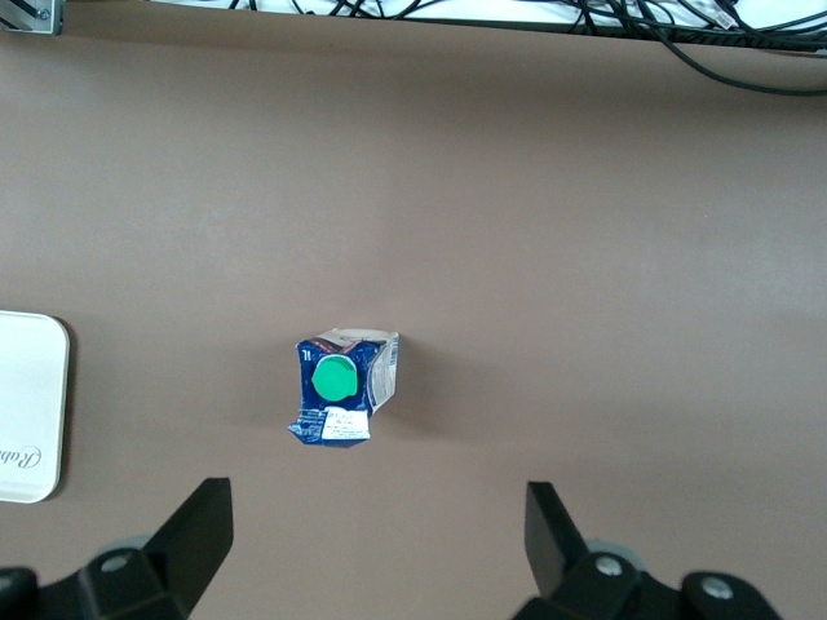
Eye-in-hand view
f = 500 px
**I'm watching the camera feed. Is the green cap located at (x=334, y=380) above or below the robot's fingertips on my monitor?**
The green cap located at (x=334, y=380) appears above the robot's fingertips in the shot.

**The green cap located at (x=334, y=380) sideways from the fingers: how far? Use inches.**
That's 1.9in to the left.

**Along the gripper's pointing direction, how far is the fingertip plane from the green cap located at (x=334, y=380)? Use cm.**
It's 20.6cm.

